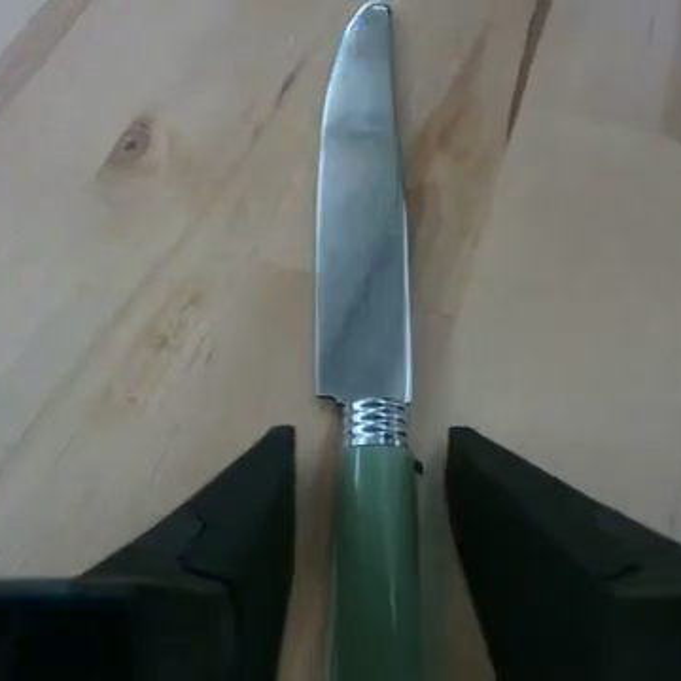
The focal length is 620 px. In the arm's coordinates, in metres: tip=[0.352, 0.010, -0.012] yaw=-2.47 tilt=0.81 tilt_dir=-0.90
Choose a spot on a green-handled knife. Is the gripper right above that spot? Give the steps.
Green-handled knife: at (364, 352)
Where the gripper would land: (374, 453)
Gap right in the image ≈ -0.001 m
Gap up in the image ≈ 0.018 m
Image right, in the arm's axes = (cos(yaw), sin(yaw)) = (cos(-2.47), sin(-2.47)) = (-0.783, -0.622)
Image up, in the arm's axes = (-sin(yaw), cos(yaw)) = (0.622, -0.783)
Move = gap right * image right + gap up * image up = -0.001 * (-0.783, -0.622) + 0.018 * (0.622, -0.783) = (0.012, -0.013) m
Goal = tip + move = (0.352, 0.010) + (0.012, -0.013) = (0.364, -0.003) m
Distance to move = sqrt(0.012^2 + (-0.013)^2) = 0.018 m
Lined up (within 0.02 m)? 0.018 < 0.02, so yes
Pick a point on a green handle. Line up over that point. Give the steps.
Green handle: at (377, 593)
Where the gripper would land: (374, 453)
Gap right in the image ≈ -0.001 m
Gap up in the image ≈ -0.024 m
Image right, in the arm's axes = (cos(yaw), sin(yaw)) = (cos(-2.47), sin(-2.47)) = (-0.783, -0.622)
Image up, in the arm's axes = (-sin(yaw), cos(yaw)) = (0.622, -0.783)
Move = gap right * image right + gap up * image up = -0.001 * (-0.783, -0.622) + (-0.024) * (0.622, -0.783) = (-0.014, 0.019) m
Goal = tip + move = (0.352, 0.010) + (-0.014, 0.019) = (0.338, 0.029) m
Distance to move = sqrt((-0.014)^2 + 0.019^2) = 0.024 m
Lined up before moving (within 0.02 m)? 0.024 >= 0.02, so no
